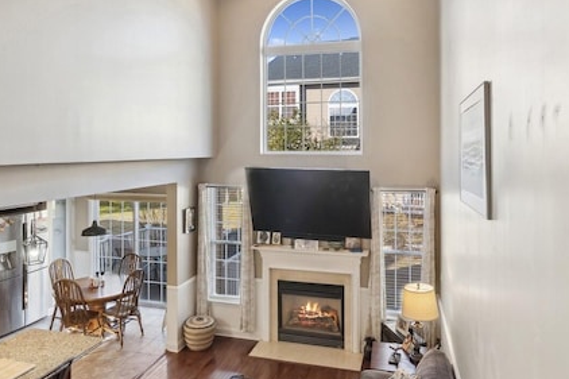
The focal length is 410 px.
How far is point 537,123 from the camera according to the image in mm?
1346

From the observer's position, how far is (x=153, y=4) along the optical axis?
468cm

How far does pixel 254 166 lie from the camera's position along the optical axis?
610cm

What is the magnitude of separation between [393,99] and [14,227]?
20.6ft

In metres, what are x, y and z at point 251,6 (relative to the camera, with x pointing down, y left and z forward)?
(-2.73, 0.48, 6.16)

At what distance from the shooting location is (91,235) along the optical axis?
21.2 ft

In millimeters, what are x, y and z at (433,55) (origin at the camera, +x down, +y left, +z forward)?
(-1757, -1971, 5365)

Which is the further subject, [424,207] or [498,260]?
[424,207]

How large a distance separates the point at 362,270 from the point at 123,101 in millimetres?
3748

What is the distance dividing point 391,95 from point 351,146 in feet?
2.93

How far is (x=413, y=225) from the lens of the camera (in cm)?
554

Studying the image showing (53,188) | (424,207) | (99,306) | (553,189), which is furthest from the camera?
(99,306)

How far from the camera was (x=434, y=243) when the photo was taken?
5.30m

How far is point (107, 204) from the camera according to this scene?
26.6 feet

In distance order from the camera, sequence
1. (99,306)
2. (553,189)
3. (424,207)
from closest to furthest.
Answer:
(553,189) < (424,207) < (99,306)

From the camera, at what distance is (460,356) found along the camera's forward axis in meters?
3.04

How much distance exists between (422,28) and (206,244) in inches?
171

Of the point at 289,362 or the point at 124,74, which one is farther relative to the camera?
the point at 289,362

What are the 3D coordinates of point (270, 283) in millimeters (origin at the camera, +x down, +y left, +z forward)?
(1424, 206, 6124)

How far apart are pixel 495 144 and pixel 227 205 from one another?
483 cm

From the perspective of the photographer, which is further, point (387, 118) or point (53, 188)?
point (387, 118)

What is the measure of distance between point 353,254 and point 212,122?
285cm

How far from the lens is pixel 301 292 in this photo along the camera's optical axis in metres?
6.04
